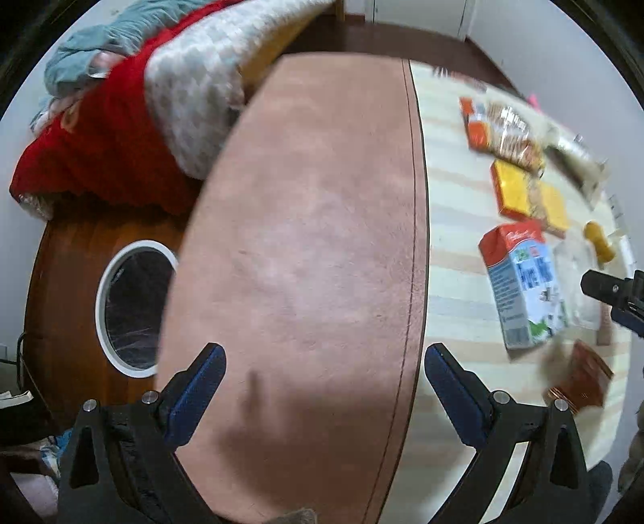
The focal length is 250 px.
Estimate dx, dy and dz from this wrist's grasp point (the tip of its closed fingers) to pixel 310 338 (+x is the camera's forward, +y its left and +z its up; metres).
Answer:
(0.023, 0.009, -0.007)

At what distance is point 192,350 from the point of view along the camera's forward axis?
0.153 meters

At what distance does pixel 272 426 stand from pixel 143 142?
57.4 centimetres

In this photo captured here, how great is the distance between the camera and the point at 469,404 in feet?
0.213

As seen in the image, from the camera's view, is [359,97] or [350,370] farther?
[359,97]

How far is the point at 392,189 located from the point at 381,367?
5.23 inches

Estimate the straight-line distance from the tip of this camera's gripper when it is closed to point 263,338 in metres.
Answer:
0.048

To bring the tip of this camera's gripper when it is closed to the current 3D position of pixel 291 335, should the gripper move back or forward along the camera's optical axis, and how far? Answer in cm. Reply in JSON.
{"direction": "forward", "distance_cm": 2.4}

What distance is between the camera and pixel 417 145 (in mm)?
200

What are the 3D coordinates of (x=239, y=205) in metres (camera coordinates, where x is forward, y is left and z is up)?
(0.185, 0.070, 0.054)

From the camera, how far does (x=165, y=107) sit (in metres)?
0.318

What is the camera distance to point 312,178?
0.623 ft

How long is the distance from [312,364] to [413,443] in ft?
0.292

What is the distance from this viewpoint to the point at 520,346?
128mm

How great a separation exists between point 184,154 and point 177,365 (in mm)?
460

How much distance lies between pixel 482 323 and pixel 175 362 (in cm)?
22.6

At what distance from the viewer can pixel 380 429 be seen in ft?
0.439

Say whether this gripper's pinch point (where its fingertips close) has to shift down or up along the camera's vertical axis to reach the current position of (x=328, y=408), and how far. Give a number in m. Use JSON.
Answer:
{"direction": "down", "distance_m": 0.050}

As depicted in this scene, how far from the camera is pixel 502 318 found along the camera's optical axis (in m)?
0.147

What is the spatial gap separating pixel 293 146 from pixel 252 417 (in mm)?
219

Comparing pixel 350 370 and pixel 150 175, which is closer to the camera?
pixel 350 370

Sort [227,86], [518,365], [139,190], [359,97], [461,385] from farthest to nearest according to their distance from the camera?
[139,190]
[227,86]
[359,97]
[518,365]
[461,385]

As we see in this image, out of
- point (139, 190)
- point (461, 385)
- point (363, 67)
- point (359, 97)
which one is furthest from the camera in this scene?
point (139, 190)

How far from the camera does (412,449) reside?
0.127m

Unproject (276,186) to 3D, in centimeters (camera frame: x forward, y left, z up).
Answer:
(18.9, 4.0, 7.0)

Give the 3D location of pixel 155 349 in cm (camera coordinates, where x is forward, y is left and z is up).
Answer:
(45.0, 39.0, -17.4)

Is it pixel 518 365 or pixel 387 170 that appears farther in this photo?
pixel 387 170
